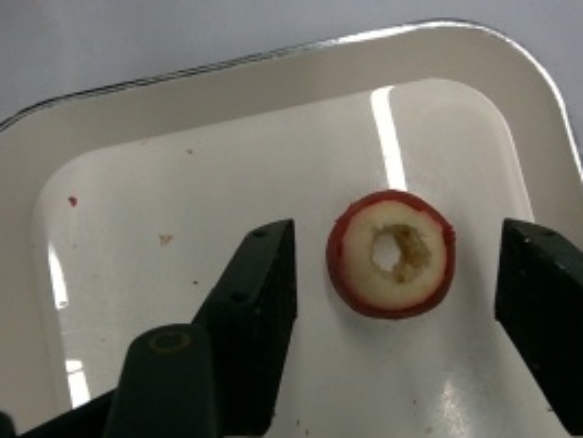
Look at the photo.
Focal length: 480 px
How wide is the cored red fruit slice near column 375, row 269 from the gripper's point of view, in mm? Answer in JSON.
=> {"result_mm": 29}
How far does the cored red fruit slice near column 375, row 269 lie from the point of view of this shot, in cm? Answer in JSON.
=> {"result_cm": 10.8}
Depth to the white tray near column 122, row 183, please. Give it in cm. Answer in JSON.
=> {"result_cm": 13.0}
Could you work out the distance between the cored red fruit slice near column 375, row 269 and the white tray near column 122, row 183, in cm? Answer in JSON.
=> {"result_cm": 7.4}
